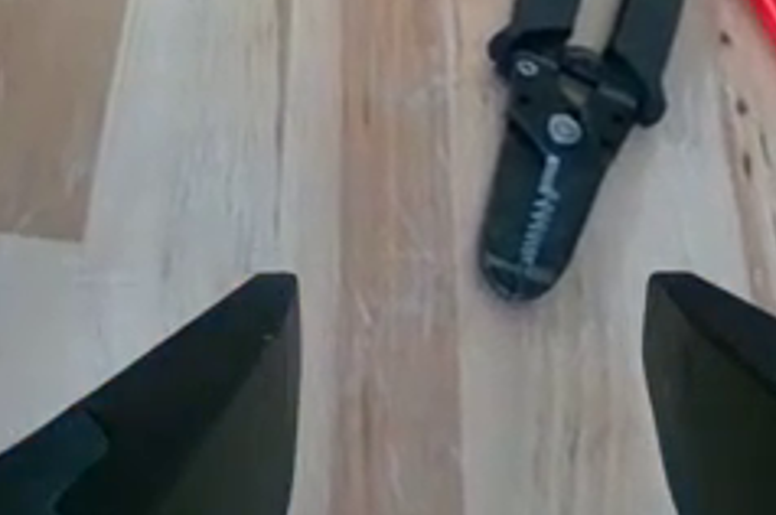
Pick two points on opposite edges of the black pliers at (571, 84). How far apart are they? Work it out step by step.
Real span ≈ 4.7 cm
Opposite edges: (498, 72), (662, 101)
Span in the image = √((662 - 498)² + (101 - 72)²) = 167 px
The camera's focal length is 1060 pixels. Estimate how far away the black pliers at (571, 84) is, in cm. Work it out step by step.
Depth = focal length · real span / span in the image = 1060 · 4.7 / 167 = 29.8 cm
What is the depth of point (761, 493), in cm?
8.1
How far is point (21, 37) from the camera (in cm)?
26.2
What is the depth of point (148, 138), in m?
0.255
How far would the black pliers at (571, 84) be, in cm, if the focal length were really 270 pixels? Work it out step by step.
Depth = focal length · real span / span in the image = 270 · 4.7 / 167 = 7.6 cm
